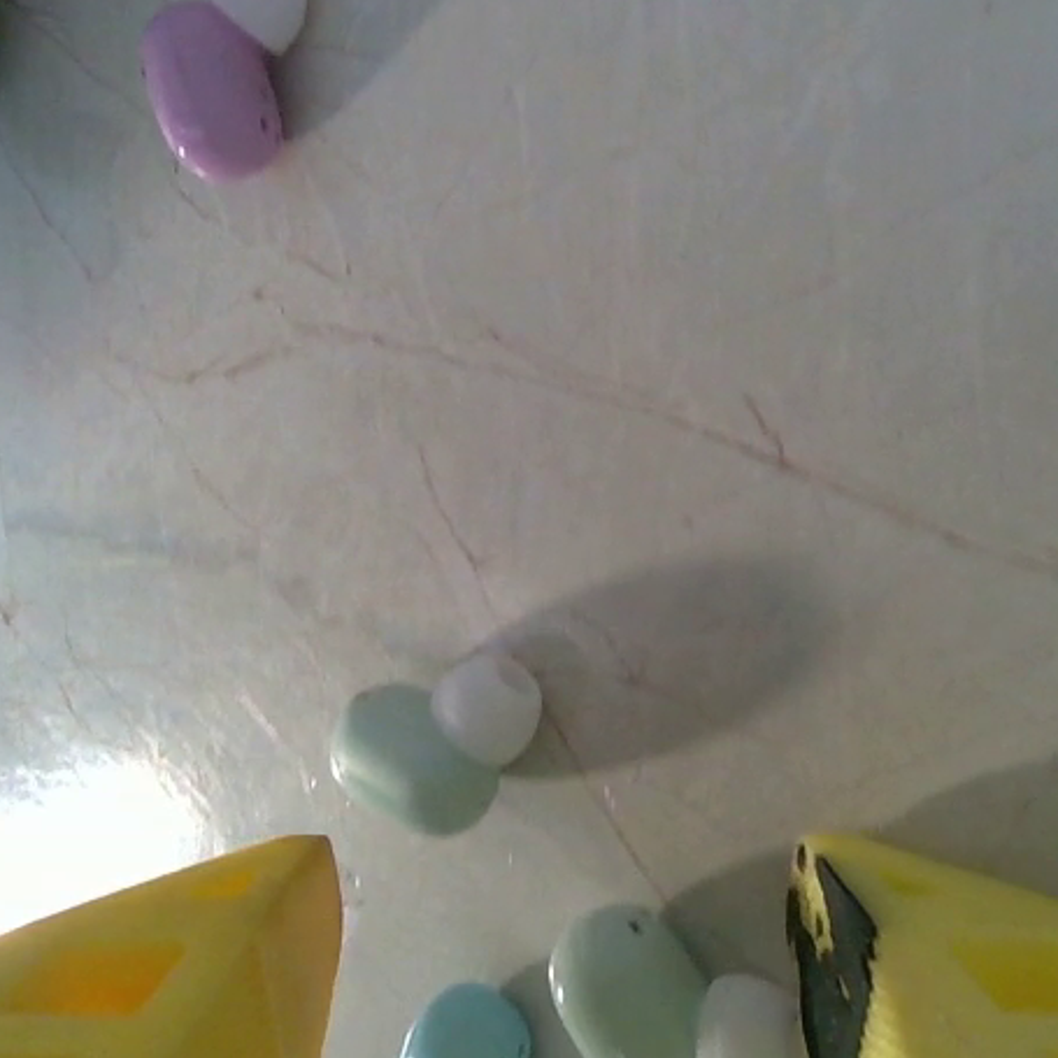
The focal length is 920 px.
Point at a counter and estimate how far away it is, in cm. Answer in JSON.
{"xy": [935, 259], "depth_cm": 8.1}
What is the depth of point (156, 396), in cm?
13.8
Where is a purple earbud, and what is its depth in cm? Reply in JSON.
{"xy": [212, 84], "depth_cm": 10.8}
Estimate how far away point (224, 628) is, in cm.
13.7
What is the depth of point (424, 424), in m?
0.11
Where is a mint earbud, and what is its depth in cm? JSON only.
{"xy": [412, 759], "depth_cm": 10.3}
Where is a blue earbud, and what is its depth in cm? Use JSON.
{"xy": [463, 1049], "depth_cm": 10.8}
